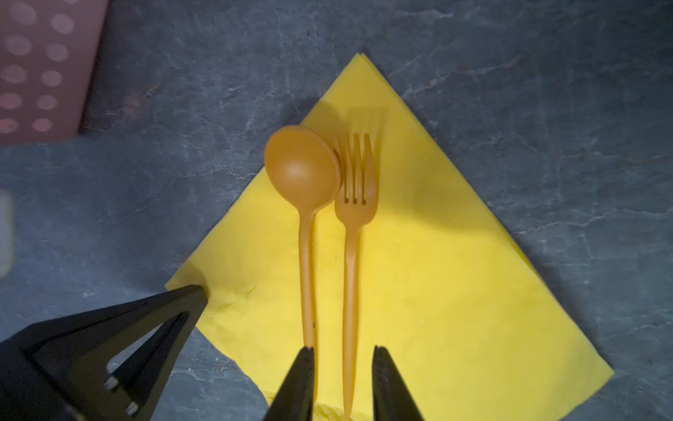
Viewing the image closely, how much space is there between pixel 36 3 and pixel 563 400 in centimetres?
31.6

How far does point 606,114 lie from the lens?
0.107 meters

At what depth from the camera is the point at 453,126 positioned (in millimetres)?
124

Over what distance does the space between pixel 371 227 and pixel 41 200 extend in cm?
27.0

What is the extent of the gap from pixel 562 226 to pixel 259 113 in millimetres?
162

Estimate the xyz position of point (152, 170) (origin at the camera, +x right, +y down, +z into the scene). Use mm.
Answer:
(-123, -25, 180)

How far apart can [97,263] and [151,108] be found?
0.139 metres

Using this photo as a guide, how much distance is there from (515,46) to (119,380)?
10.32 inches

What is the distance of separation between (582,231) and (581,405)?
0.313 ft

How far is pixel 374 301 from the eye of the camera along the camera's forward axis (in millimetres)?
156

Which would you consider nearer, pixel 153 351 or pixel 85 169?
pixel 153 351

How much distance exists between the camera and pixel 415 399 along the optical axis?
16.4cm

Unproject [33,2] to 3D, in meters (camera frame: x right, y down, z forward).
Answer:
(-0.142, -0.091, 0.128)

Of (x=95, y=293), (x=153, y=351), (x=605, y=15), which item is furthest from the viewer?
(x=95, y=293)

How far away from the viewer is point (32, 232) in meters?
0.235

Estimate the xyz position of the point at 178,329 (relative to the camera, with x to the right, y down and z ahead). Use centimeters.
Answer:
(-10.1, 7.1, 17.3)

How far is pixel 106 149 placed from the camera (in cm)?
18.7

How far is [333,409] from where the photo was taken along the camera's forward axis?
0.186 m

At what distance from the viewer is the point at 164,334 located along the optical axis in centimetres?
17.2

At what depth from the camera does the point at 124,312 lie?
0.150 meters

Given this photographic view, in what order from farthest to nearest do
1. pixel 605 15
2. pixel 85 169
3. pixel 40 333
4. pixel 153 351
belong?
pixel 85 169, pixel 153 351, pixel 40 333, pixel 605 15

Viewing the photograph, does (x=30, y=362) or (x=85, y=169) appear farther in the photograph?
(x=85, y=169)

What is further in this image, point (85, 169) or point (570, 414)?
point (85, 169)
